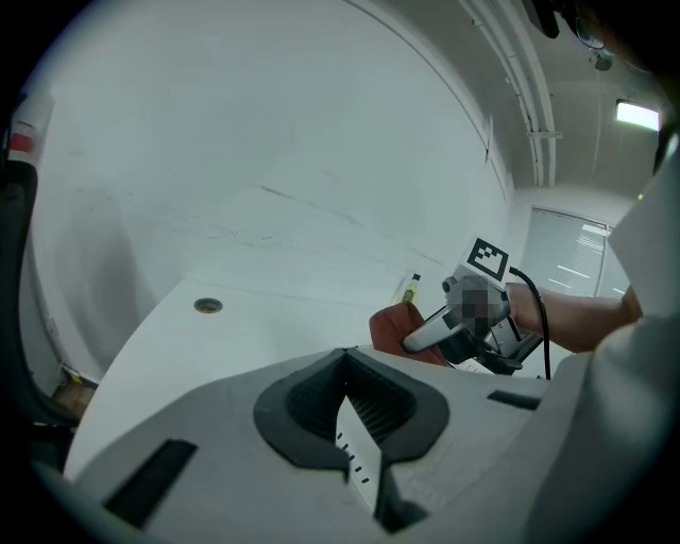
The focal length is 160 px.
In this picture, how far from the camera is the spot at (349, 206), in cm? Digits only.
52.1
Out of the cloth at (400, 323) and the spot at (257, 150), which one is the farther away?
spot at (257, 150)
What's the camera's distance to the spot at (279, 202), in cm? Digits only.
42.3
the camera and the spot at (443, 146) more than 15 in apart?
Yes
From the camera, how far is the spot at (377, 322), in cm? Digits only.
22.4
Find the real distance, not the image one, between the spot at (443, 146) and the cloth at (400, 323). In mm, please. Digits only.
969
